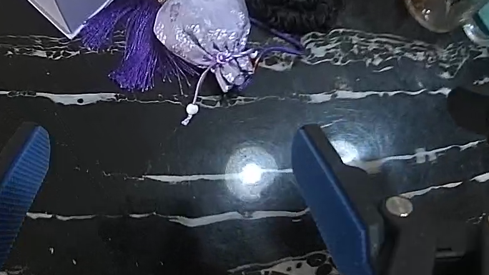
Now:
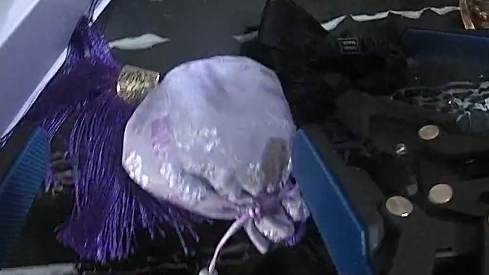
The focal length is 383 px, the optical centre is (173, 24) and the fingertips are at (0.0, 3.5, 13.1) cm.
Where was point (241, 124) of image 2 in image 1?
[217, 9]
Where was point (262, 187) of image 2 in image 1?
[225, 44]
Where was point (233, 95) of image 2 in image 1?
out of view
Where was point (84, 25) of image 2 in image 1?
out of view
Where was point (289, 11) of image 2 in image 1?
out of view
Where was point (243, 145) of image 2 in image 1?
[216, 22]
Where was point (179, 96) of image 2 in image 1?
out of view
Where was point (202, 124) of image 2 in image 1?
[196, 7]
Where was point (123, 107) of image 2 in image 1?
[158, 5]
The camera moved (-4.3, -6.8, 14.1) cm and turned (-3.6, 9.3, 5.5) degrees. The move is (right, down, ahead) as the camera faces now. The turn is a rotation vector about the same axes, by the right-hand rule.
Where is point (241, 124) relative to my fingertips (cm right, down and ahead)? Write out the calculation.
In image 1: (217, 9)
Lens distortion: small
With the camera's turn undone = (217, 9) rotated by (3.6, -9.3, -5.5) degrees = (152, -16)
Parallax in y = -16 − 124 = -140 px
Pixels from centre = -16 − 24 = -40 px
Depth = (focal length × move down − pixels from centre × move ahead) ÷ parallax = (383 × (-6.8) − (-40) × 14.1) ÷ (-140) = (-2604.4 − (-564)) ÷ (-140) = -2040.4 ÷ (-140) = 14.6 cm
Right of the camera ≈ 2.7 cm
Down from the camera ≈ 4.0 cm
Offset = (right, down, depth) − fingertips = (2.7, 4.0, 14.6) − (0.0, 3.5, 13.1) = (2.7, 0.5, 1.5) cm
Would the fingertips close on that exact spot? maybe
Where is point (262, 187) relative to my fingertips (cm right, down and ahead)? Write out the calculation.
In image 1: (225, 44)
Lens distortion: too large to triangulate
Depth by eye ≈ 13.6 cm
Right of the camera ≈ 3.4 cm
Down from the camera ≈ 6.3 cm
Offset = (right, down, depth) − fingertips = (3.4, 6.3, 13.6) − (0.0, 3.5, 13.1) = (3.4, 2.8, 0.5) cm
Would the fingertips close on that exact spot? no
